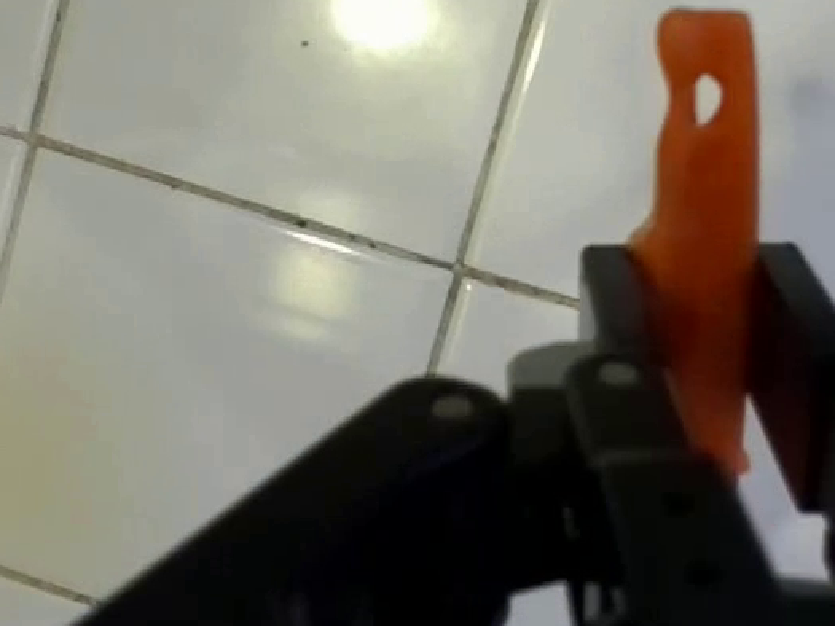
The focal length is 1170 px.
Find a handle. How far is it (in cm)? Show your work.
Position in the image: (711, 158)
Opposite edges: (631, 239), (757, 244)
Apparent span = √((757 - 631)² + (244 - 239)²) = 126 px
Actual span ≈ 1.7 cm
Depth = focal length × actual span / apparent span = 1170 × 1.7 / 126 = 15.8 cm
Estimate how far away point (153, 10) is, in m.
0.285
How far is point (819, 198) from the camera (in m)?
0.270
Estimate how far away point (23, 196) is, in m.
0.294
